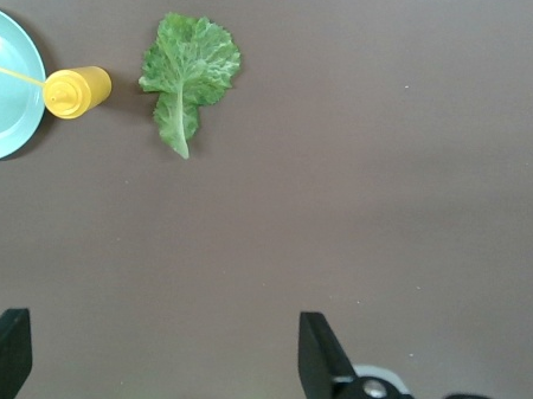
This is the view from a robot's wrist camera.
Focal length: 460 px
Prompt: What up/down adjustment of the end effector, in its own frame, centers it on the green lettuce leaf?
A) 131 mm down B) 131 mm up
Response: B)

Prompt: How far ahead of the fingertips, in the direction they point, is the green lettuce leaf?
A) 696 mm B) 416 mm C) 1164 mm
Response: B)

Prompt: By how much, and which way, is the green lettuce leaf off to the side of the gripper?
Response: 6 mm right

